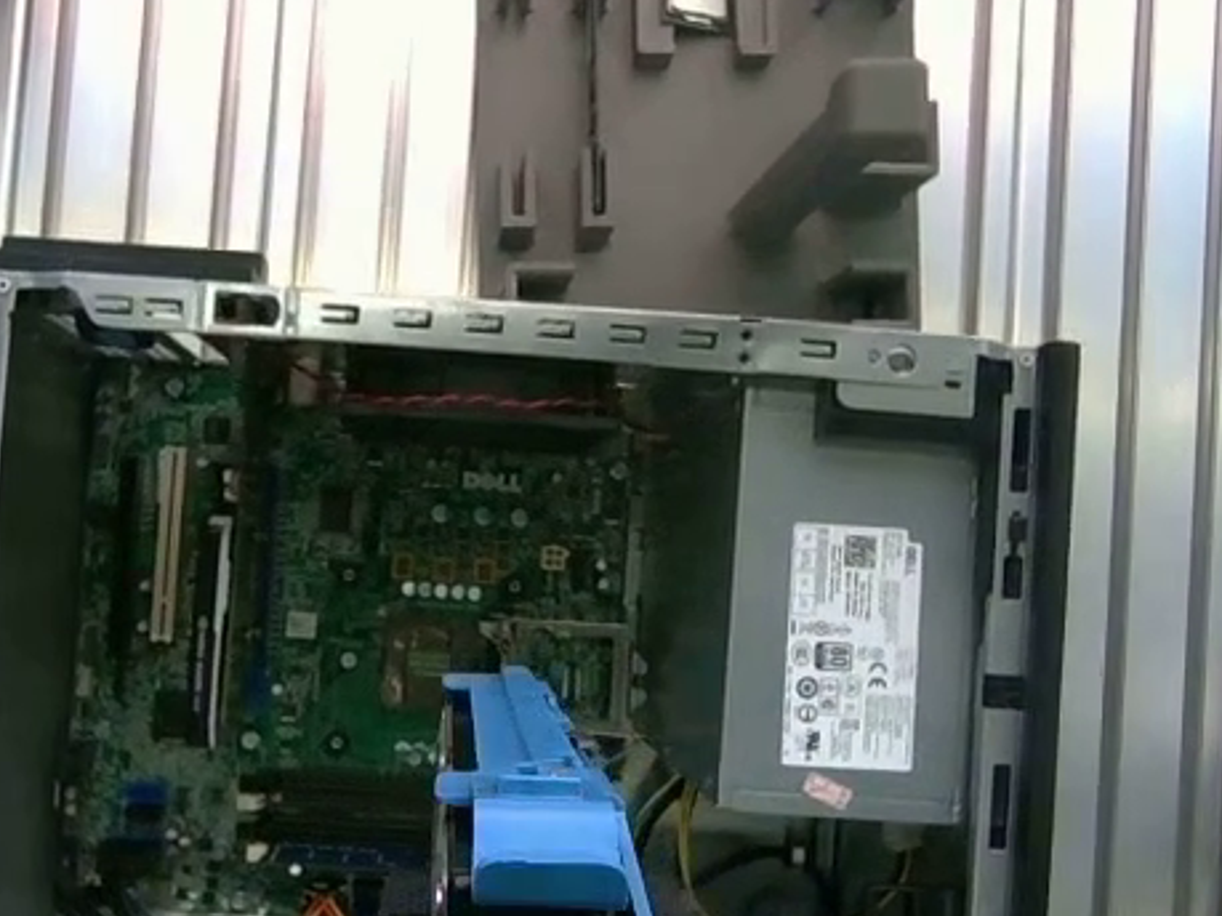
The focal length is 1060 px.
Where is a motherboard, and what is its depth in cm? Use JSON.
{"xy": [331, 552], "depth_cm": 47.5}
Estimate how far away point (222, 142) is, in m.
0.497
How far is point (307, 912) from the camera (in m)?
0.457
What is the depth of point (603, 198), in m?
0.467
